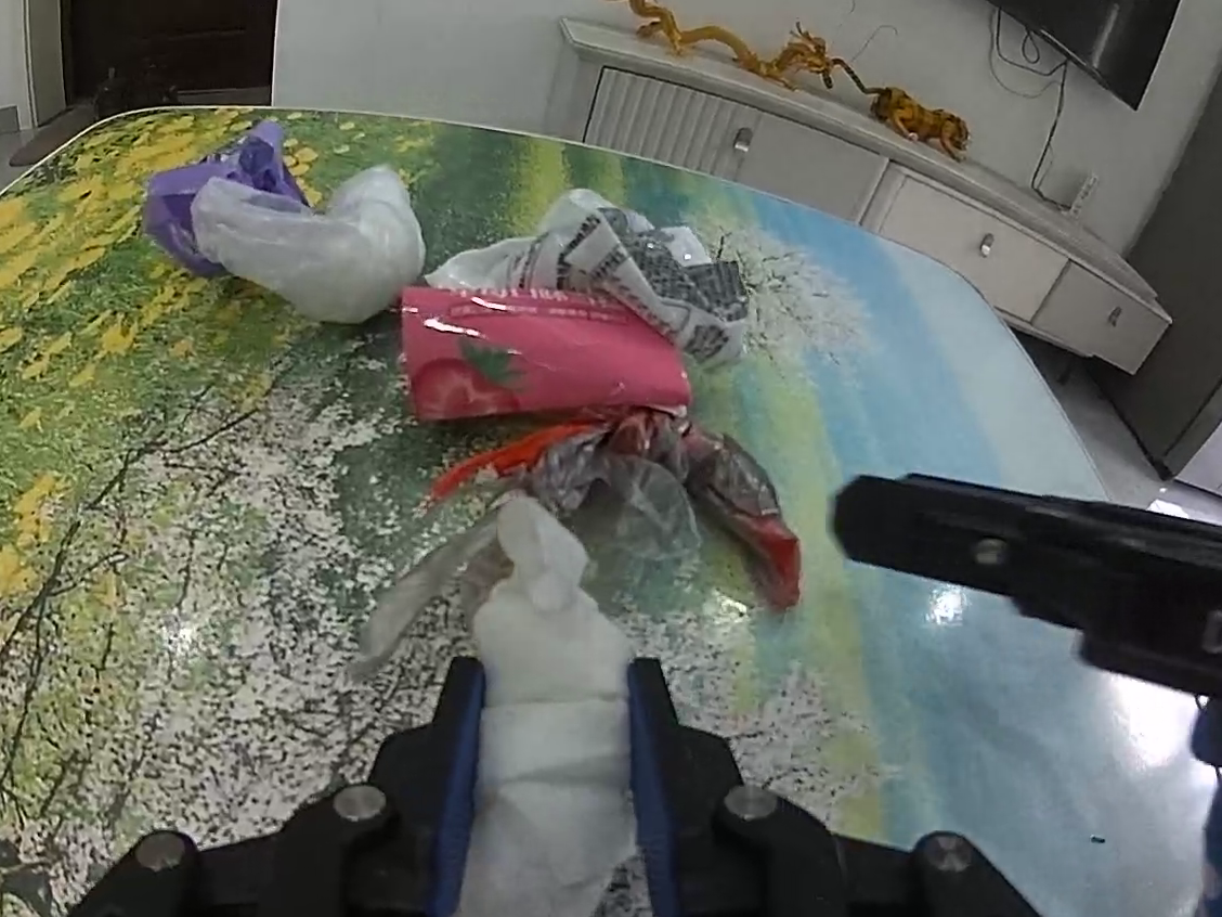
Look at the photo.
[request] In this picture, how far from the camera is the white tissue at pixel <550, 836>?
A: 9 cm
B: 4 cm
C: 20 cm
D: 42 cm
[reply] A
[request] Estimate the camera's range to the pink packet at pixel <478, 351>.
A: 25 cm
B: 16 cm
[reply] B
[request] What is the length of the pink packet at pixel <478, 351> at its widest or tallest, whichever is longer?
A: 33 cm
B: 7 cm
C: 15 cm
D: 73 cm
[reply] B
[request] So how far is the pink packet at pixel <478, 351> from the white sideboard at pixel <622, 92>?
A: 53 cm
B: 103 cm
C: 27 cm
D: 200 cm
[reply] B
